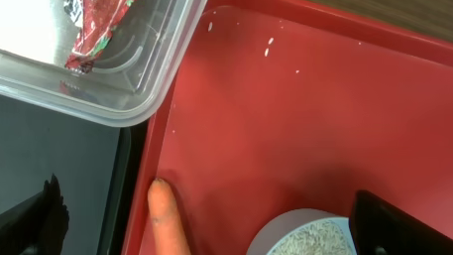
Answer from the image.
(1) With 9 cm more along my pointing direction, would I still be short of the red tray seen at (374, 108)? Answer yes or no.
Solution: yes
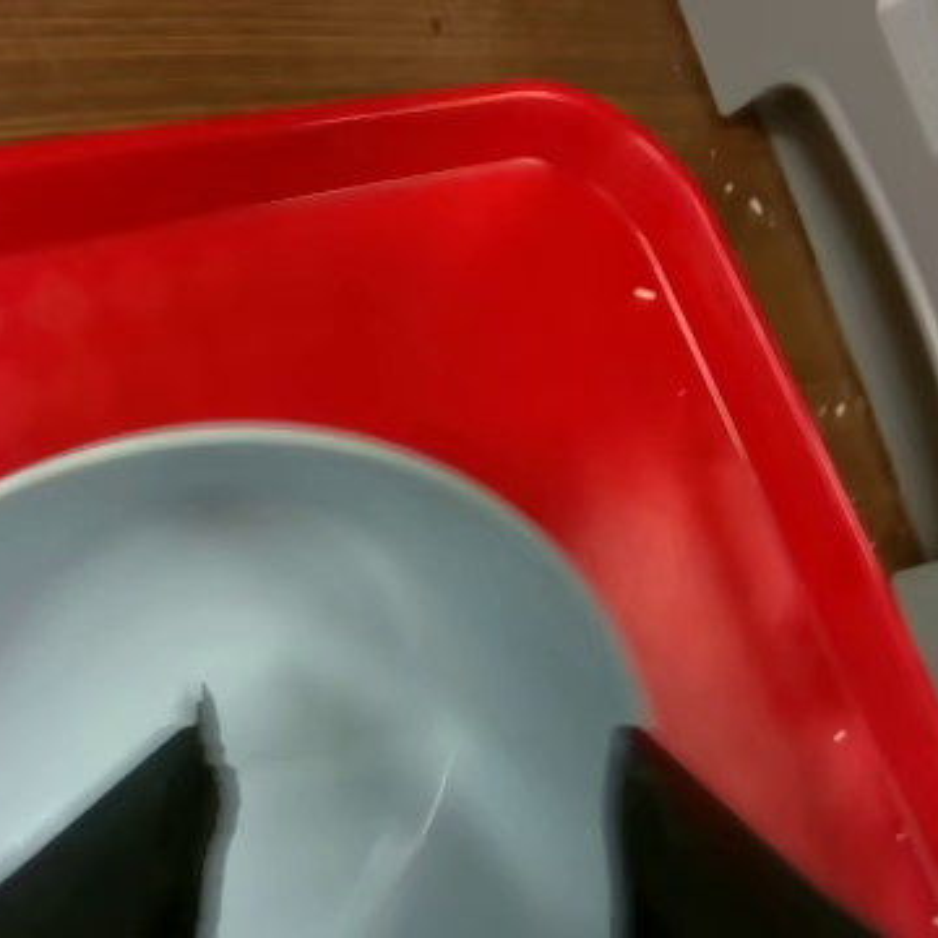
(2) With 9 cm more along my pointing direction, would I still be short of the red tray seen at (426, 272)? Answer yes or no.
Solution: yes
